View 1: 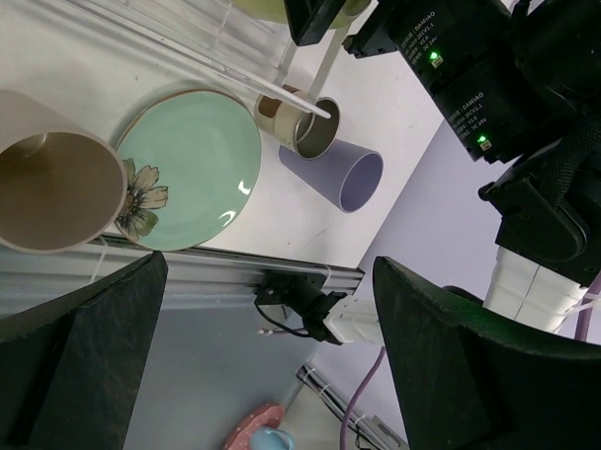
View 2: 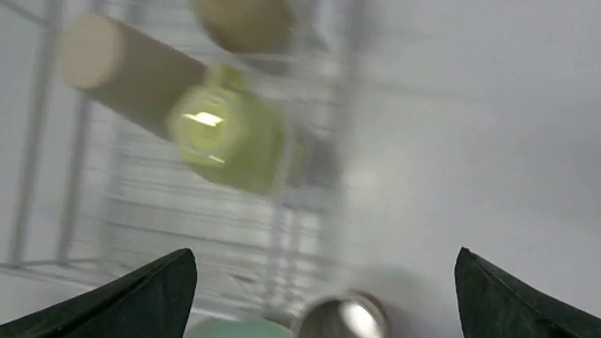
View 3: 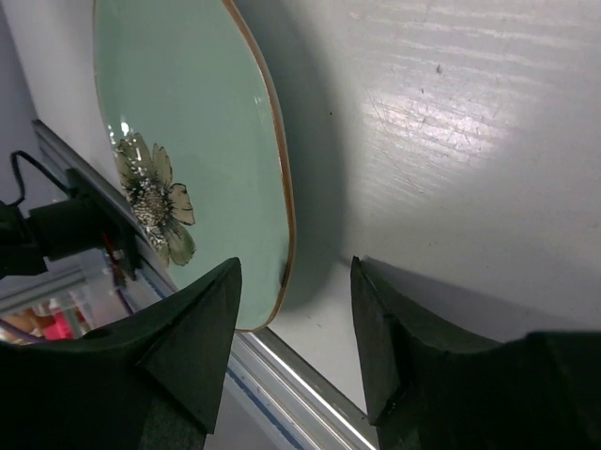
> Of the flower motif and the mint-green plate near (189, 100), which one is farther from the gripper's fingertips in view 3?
flower motif
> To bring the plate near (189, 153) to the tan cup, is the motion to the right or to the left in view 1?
right
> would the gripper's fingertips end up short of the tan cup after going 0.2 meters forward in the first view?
yes
